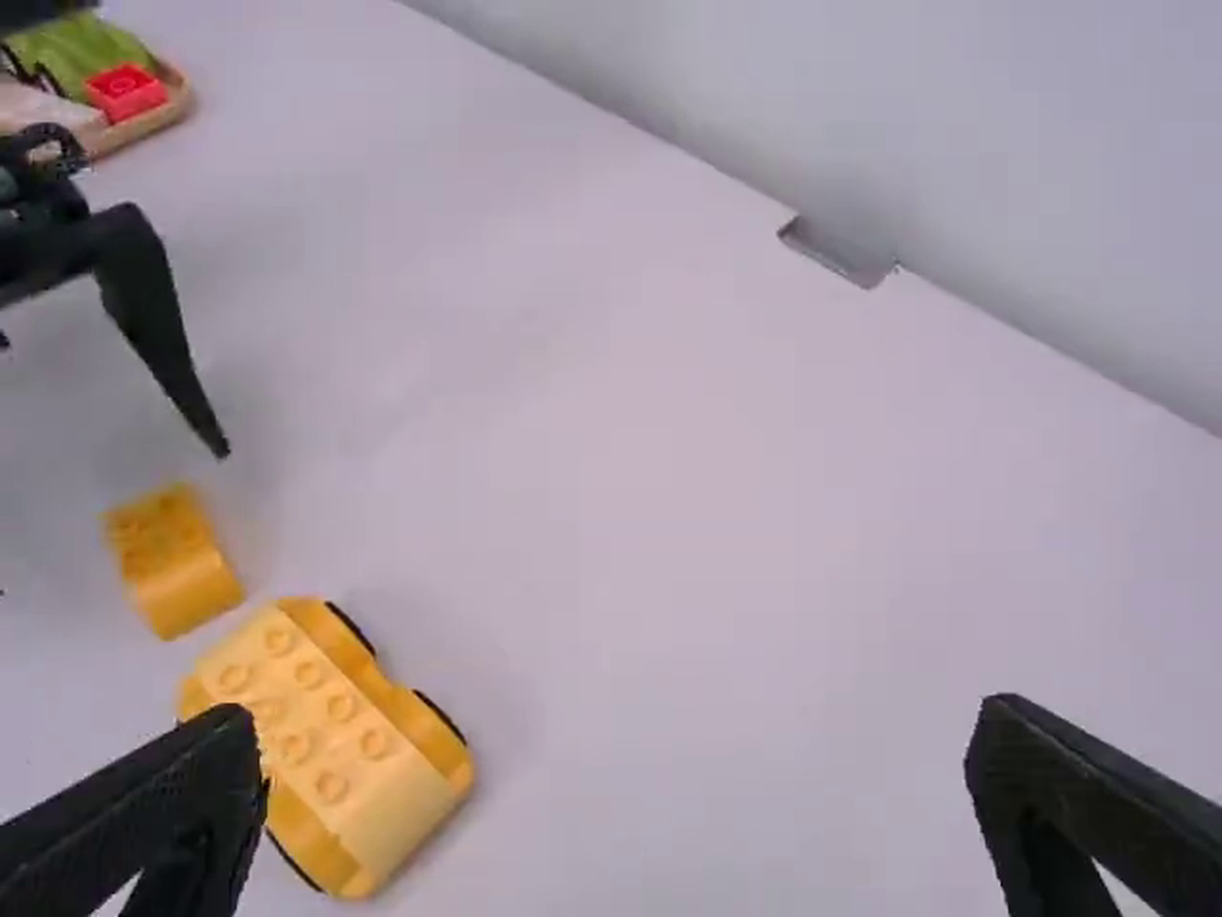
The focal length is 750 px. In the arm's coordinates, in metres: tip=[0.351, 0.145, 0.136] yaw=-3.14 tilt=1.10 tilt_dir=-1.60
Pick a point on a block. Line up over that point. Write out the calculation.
Block: pixel (180, 581)
Where the gripper would land: (591, 908)
Error right in the image ≈ -0.151 m
Error up in the image ≈ 0.098 m
Image right, in the arm's axes = (cos(yaw), sin(yaw)) = (cos(-3.14), sin(-3.14)) = (-1.000, -0.002)
Image up, in the arm's axes = (-sin(yaw), cos(yaw)) = (0.002, -1.000)
Move = error right * image right + error up * image up = -0.151 * (-1.000, -0.002) + 0.098 * (0.002, -1.000) = (0.151, -0.098) m
New position = tip + move = (0.351, 0.145) + (0.151, -0.098) = (0.502, 0.047) m
Length of the move = sqrt(0.151^2 + (-0.098)^2) = 0.180 m
Lined up already (within 0.02 m)? 0.180 >= 0.02, so no
